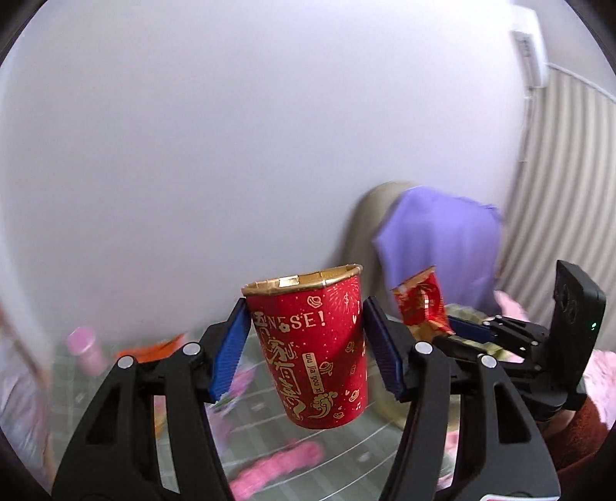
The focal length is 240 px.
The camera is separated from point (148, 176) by 22.4 centimetres.
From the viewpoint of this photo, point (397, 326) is 9.0 centimetres away.
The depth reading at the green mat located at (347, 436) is 26.3 centimetres.
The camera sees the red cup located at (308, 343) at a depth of 9.4 centimetres.
